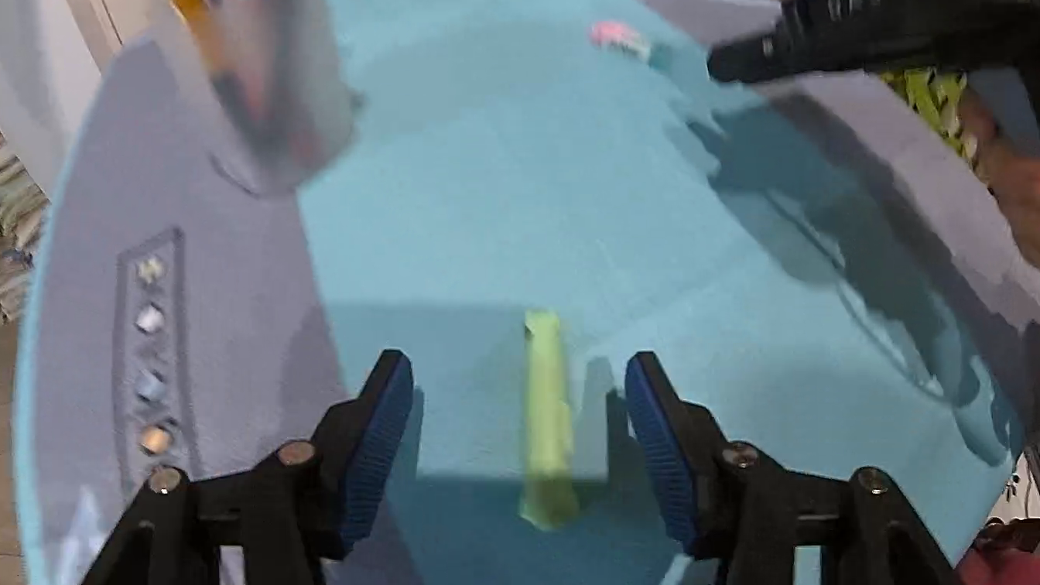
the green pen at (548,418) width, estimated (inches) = 0.6
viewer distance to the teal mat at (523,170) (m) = 0.210
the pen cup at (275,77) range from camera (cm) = 14.5
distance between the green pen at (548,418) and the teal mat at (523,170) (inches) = 4.4
